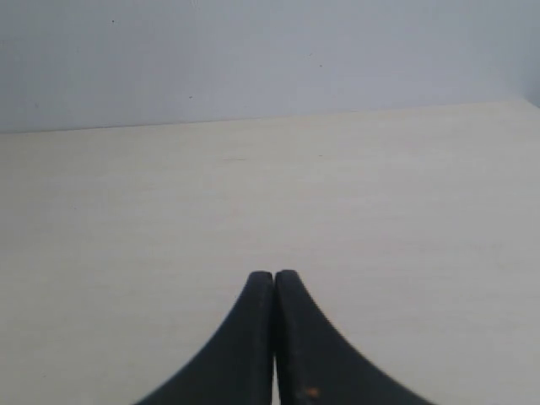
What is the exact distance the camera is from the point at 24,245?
0.441 m

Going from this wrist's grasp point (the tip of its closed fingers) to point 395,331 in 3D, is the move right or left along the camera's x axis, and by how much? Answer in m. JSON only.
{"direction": "right", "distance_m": 0.095}

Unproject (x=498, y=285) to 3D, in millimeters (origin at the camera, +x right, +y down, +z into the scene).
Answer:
(191, 83, 349)

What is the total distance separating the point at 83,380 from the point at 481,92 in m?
0.657

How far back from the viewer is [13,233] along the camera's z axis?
460mm

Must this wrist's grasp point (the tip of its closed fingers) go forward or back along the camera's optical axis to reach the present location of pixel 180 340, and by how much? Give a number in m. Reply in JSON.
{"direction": "forward", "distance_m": 0.206}

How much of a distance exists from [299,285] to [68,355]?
291mm

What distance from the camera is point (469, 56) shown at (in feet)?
2.062

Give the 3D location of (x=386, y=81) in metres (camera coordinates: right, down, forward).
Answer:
(0.182, -0.162, 0.648)

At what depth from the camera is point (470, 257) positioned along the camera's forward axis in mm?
379

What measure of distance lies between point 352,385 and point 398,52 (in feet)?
2.069

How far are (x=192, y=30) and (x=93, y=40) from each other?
14.5cm

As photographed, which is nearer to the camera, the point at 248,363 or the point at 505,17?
the point at 248,363

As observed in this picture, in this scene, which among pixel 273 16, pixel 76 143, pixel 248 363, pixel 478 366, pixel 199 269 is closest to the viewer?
pixel 248 363

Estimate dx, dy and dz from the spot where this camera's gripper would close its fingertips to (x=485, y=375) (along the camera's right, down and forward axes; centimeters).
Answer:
(14.5, 9.4, 16.3)

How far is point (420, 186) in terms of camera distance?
0.483 metres

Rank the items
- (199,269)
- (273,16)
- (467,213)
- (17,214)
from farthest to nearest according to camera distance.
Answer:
(273,16) → (17,214) → (467,213) → (199,269)

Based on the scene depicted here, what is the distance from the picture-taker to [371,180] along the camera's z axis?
1.646 ft

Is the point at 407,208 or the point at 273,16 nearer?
the point at 407,208

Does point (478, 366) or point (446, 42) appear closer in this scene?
point (478, 366)

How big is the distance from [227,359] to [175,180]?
477mm

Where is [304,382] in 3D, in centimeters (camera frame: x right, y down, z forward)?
(0.6, 3.1, 6.5)

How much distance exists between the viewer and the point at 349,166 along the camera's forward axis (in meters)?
0.535

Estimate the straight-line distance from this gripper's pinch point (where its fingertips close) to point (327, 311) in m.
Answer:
0.234

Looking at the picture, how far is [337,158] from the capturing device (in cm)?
55.6

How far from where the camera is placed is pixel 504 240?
0.395 meters

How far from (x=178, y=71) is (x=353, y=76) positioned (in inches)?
10.51
